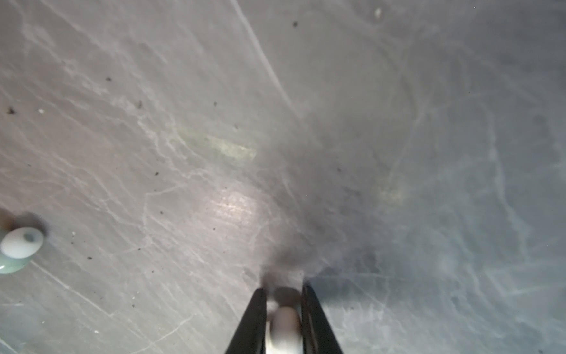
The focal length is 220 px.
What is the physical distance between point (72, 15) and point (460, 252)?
146 mm

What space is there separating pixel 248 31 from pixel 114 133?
0.059 metres

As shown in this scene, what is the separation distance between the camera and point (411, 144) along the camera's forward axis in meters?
0.066

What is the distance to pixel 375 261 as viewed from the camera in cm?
8.4

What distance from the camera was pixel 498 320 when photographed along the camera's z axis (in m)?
0.088

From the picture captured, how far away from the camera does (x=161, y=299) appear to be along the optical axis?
110 millimetres

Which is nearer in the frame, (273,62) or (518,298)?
(273,62)

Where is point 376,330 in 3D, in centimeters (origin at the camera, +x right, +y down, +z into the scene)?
(4.2, 6.5, 9.9)

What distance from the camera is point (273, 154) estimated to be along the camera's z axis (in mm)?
73

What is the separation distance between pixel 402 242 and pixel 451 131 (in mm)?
39

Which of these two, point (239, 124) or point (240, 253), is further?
point (240, 253)

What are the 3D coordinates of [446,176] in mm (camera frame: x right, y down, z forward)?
(52, 0, 69)

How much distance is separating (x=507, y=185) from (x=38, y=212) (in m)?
0.183

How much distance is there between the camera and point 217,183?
80 millimetres

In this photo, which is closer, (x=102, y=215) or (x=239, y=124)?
(x=239, y=124)

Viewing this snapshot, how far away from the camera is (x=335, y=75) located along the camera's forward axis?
6.2 centimetres

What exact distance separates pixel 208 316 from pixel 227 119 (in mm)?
94

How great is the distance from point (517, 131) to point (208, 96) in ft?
0.300

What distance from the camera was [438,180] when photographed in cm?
6.9

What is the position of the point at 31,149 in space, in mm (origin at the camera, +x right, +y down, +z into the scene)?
(-99, -10, 85)

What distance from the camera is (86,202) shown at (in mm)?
92
